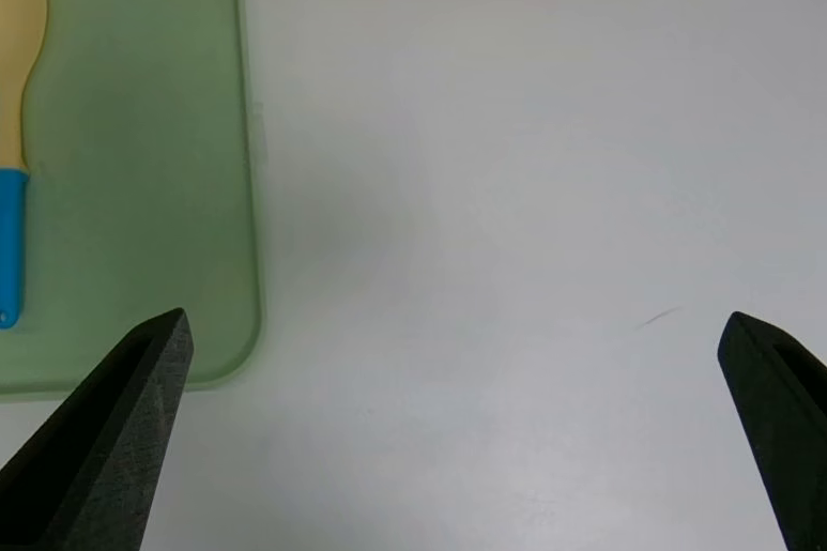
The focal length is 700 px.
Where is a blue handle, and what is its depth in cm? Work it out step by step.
Pixel: (9, 178)
Opposite edges: (1, 329), (9, 169)
Size in pixels = sqrt((9 - 1)^2 + (329 - 169)^2) = 160 px
True size ≈ 7.7 cm
Distance = focal length * true size / size in pixels = 700 * 7.7 / 160 = 33.7 cm
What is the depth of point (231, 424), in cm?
35.8
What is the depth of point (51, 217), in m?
0.348
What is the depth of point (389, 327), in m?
0.357
